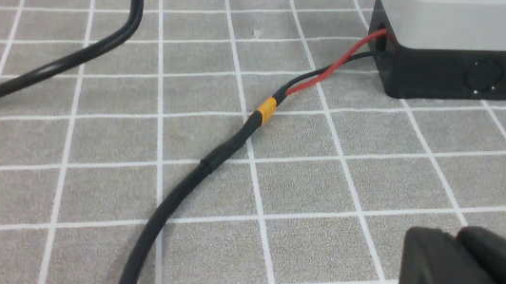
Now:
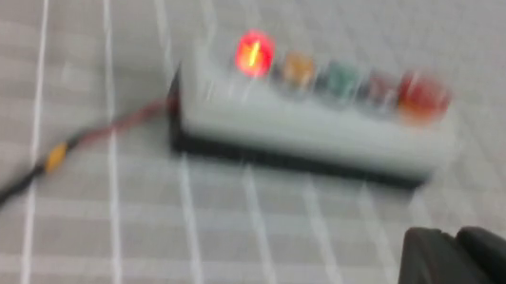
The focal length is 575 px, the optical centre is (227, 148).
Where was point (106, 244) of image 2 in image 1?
[342, 194]
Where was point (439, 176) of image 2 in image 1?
out of view
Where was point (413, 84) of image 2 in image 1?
out of view
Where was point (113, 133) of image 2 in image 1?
[319, 85]
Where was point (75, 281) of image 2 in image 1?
[318, 235]
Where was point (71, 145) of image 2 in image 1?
[279, 100]
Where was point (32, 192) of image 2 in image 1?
[250, 153]
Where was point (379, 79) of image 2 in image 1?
out of view
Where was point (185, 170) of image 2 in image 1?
[412, 110]
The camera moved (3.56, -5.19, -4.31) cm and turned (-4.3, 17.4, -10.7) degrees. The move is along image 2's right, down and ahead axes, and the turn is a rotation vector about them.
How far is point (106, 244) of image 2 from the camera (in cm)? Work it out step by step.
In image 1: (342, 194)
Lens distortion: small
Corrected for the turn = (342, 194) rotated by (4.3, -17.4, 10.7) degrees = (160, 154)
Disparity in y = 154 - 244 = -90 px
Pixels from centre = 154 - 148 = 6 px
Depth = (focal length × move down - pixels from centre × move ahead) / disparity = (575 × (-5.19) - 6 × (-4.31)) / (-90) = (-2984.25 - (-25.86)) / (-90) = -2958.39 / (-90) = 32.9 cm
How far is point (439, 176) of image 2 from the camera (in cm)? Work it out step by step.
In image 1: out of view, so can't triangulate
Depth ≈ 48.2 cm
